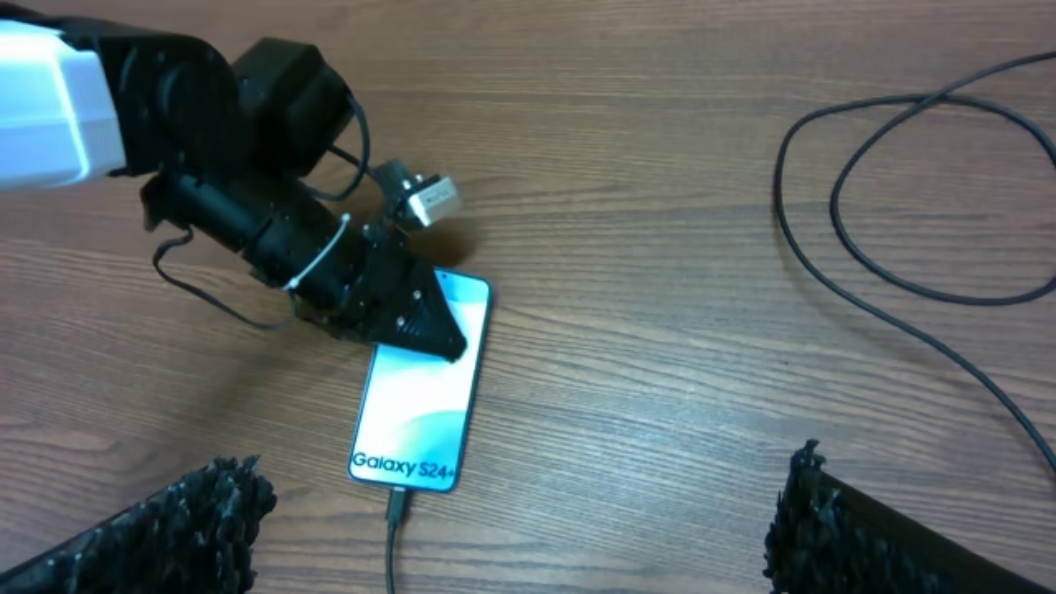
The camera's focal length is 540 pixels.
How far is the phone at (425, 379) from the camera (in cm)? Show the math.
Real size ≈ 7.5 cm
Opposite edges: (370, 368), (473, 389)
Apparent size = √((473 - 370)² + (389 - 368)²) = 105 px
Distance from the camera = focal length × real size / apparent size = 540 × 7.5 / 105 = 38.6 cm
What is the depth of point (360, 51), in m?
0.57
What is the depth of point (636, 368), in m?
0.39
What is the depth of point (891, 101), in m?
0.44
